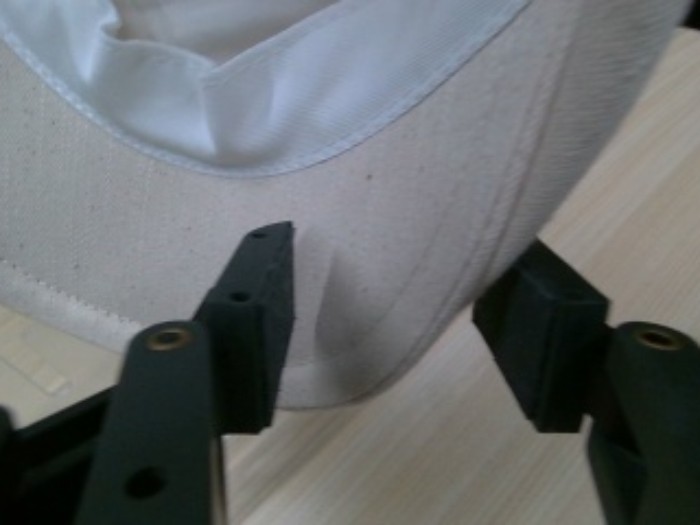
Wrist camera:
Input: What distance is there between the cloth bag at pixel (x=165, y=208) and the point at (x=499, y=202)?
[A] 12.0 centimetres [B] 17.6 centimetres
Output: A
Input: Work out how far the cloth bag at pixel (x=165, y=208) is from the camera's viewpoint.
[A] 96.4 centimetres [B] 53.4 centimetres [C] 29.5 centimetres [D] 16.3 centimetres
Output: D
Input: distance from the point at (x=141, y=79) to the point at (x=438, y=57)?
[A] 11.8 centimetres [B] 20.8 centimetres
Output: A
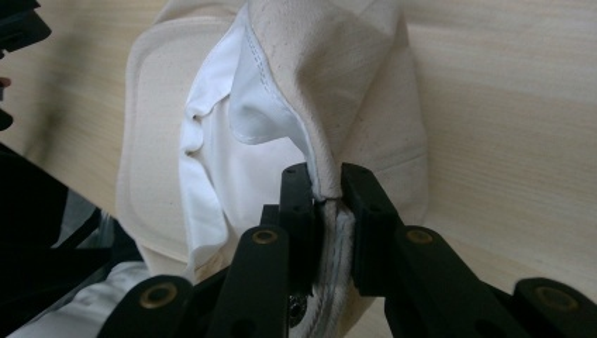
Input: What distance is there between the point at (x=171, y=82) and the point at (x=147, y=117)?
[A] 8.2 centimetres [B] 4.3 centimetres
Output: B
Input: Work out how far the point at (x=496, y=126) is from the camera's viewpoint.
[A] 29.1 centimetres [B] 15.6 centimetres
Output: B
Input: distance from the point at (x=44, y=62) to the point at (x=75, y=141)?
[A] 11.8 centimetres [B] 5.5 centimetres
Output: A
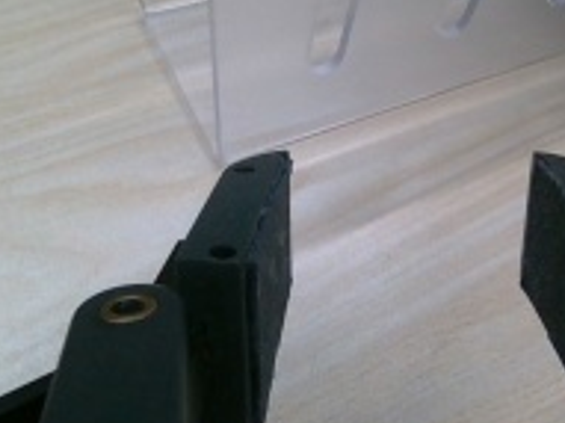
Input: What distance is there between the point at (x=350, y=75) and the point at (x=344, y=205)?
[A] 3.4 centimetres [B] 1.2 centimetres [C] 2.0 centimetres [D] 5.8 centimetres
Output: A
Input: Work out how far the point at (x=477, y=320) is from the camera's viewpoint.
[A] 15.6 centimetres [B] 28.8 centimetres
Output: A
Input: distance from the point at (x=439, y=323) to the point at (x=217, y=291)?
[A] 42.4 centimetres [B] 9.0 centimetres [C] 19.6 centimetres [D] 4.2 centimetres
Output: B
